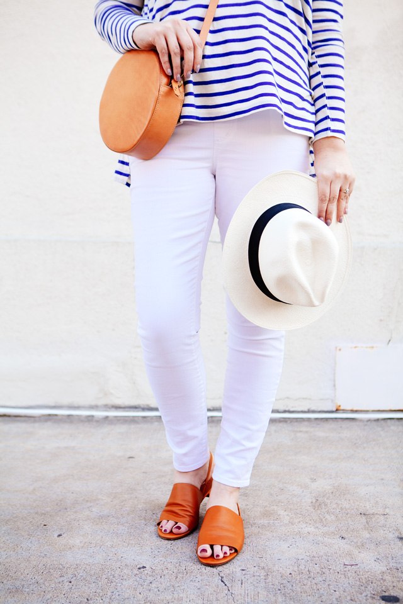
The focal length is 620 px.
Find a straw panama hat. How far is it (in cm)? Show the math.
Location: (284, 254)
Opposite edges: (283, 328), (284, 170)
Apparent span = √((284 - 283)² + (328 - 170)²) = 158 px
True span ≈ 33.4 cm
Depth = focal length · true span / apparent span = 620 · 33.4 / 158 = 131.1 cm
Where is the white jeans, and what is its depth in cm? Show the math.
Location: (177, 279)
Opposite edges: (205, 122), (215, 477)
Apparent span = √((215 - 205)² + (477 - 122)²) = 355 px
True span ≈ 79.6 cm
Depth = focal length · true span / apparent span = 620 · 79.6 / 355 = 139.0 cm
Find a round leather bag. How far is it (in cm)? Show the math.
Location: (140, 106)
Opposite edges: (133, 156), (146, 50)
Apparent span = √((146 - 133)² + (156 - 50)²) = 107 px
True span ≈ 22.4 cm
Depth = focal length · true span / apparent span = 620 · 22.4 / 107 = 129.8 cm
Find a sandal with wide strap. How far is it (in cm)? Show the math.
Location: (186, 504)
Opposite edges: (164, 538), (212, 453)
Apparent span = √((212 - 164)² + (538 - 453)²) = 98 px
True span ≈ 23.3 cm
Depth = focal length · true span / apparent span = 620 · 23.3 / 98 = 147.4 cm
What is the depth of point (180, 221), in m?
1.353
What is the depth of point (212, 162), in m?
1.365
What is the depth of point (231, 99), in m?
1.308
